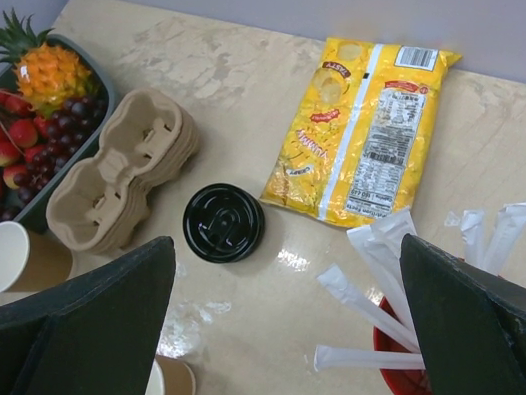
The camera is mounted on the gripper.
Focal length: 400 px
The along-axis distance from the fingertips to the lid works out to 195 millimetres.
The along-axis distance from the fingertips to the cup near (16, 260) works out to 153 millimetres.
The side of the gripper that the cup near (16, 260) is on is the left.
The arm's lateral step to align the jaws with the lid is 76 millimetres to the left.
